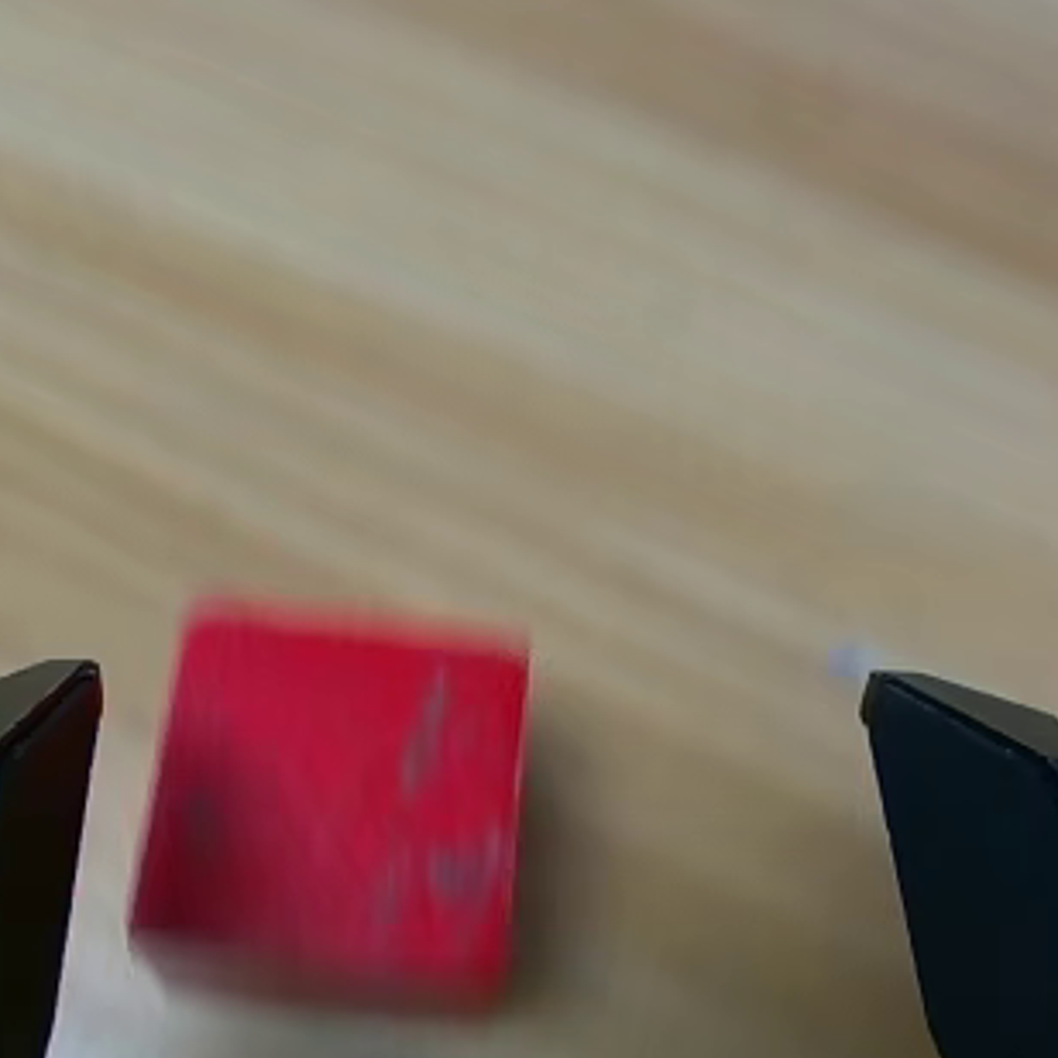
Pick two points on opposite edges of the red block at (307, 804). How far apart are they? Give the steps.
Real size: about 3.8 cm
Endpoints: (155, 783), (516, 834)
Size in the image = sqrt((516 - 155)^2 + (834 - 783)^2) = 365 px
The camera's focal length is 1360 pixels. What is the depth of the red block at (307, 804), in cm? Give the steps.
Depth = focal length * real size / size in the image = 1360 * 3.8 / 365 = 14.2 cm
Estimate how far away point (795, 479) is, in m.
0.203
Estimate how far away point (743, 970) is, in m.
0.172
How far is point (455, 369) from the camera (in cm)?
21.2
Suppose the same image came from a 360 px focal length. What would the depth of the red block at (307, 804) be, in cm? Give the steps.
Depth = focal length * real size / size in the image = 360 * 3.8 / 365 = 3.7 cm
